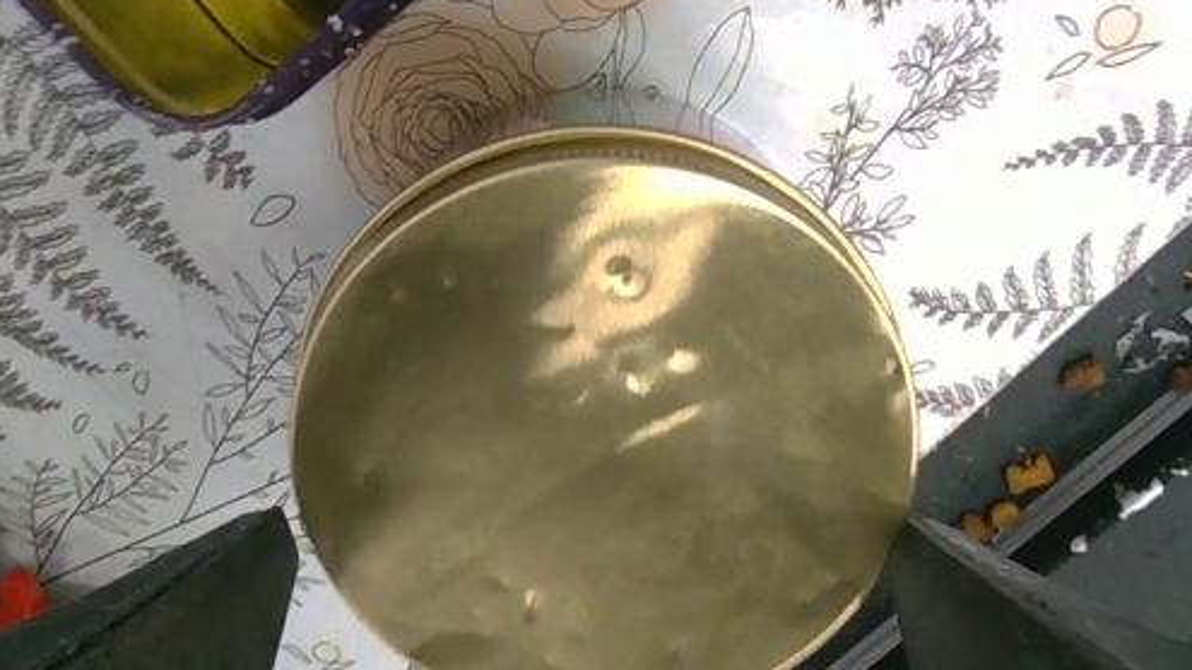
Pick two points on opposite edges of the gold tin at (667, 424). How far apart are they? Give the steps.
Real span ≈ 7.9 cm
Edges: (294, 424), (913, 424)
Span in pixels = 913 - 294 = 619 px
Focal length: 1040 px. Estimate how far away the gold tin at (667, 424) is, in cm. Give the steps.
Distance from the camera = focal length × real span / span in pixels = 1040 × 7.9 / 619 = 13.3 cm
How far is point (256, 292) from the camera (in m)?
0.196
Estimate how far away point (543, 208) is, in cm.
11.9
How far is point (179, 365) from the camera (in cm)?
20.2
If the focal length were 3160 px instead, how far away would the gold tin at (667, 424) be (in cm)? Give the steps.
Distance from the camera = focal length × real span / span in pixels = 3160 × 7.9 / 619 = 40.3 cm
